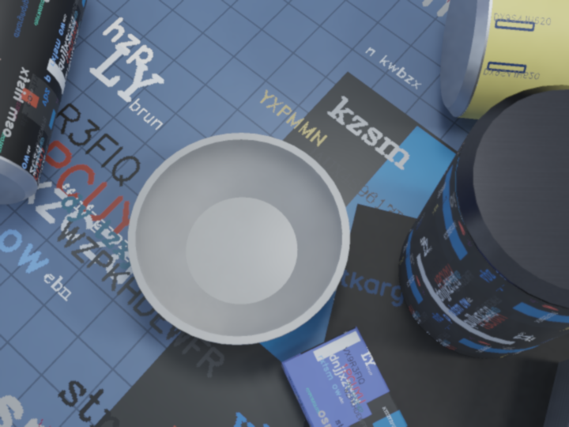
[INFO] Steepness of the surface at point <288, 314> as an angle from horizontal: 51°
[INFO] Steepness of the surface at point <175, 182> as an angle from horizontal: 58°
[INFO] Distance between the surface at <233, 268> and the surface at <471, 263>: 12.2cm
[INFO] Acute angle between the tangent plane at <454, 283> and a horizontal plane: 90°
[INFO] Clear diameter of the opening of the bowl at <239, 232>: 8.6cm
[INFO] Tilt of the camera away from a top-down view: 20°
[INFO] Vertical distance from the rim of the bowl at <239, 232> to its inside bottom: 2.4cm
